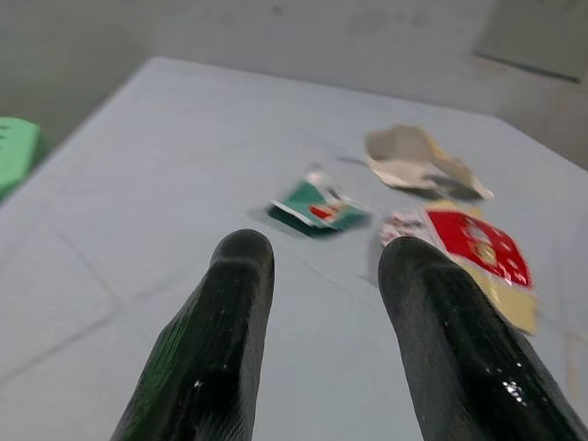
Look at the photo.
I'm wondering how far the green wrapper near 320,206 is from the spot at pixel 84,377. [meters] Answer: About 0.195 m, straight-line.
distance from camera to the green wrapper near 320,206? [meters] Answer: Depth: 0.303 m.
How distant is the spot at pixel 509,324 from the spot at pixel 224,250? [meters] Answer: Straight line: 0.060 m.
